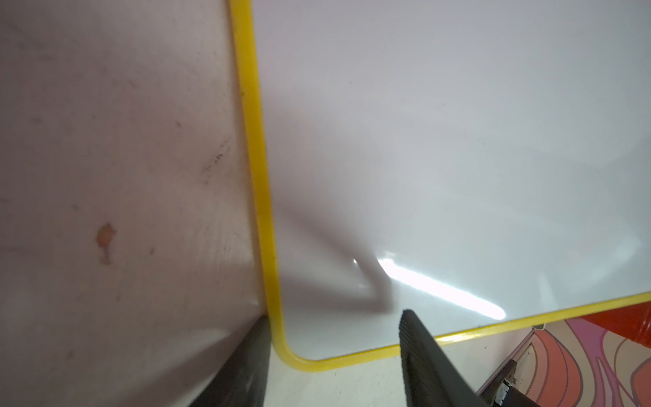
| L/R of the whiteboard at pixel x=457, y=122 w.r.t. gripper | right |
| the whiteboard at pixel x=457, y=122 forward distance from tips along the approach axis (inches) | 1.1 |
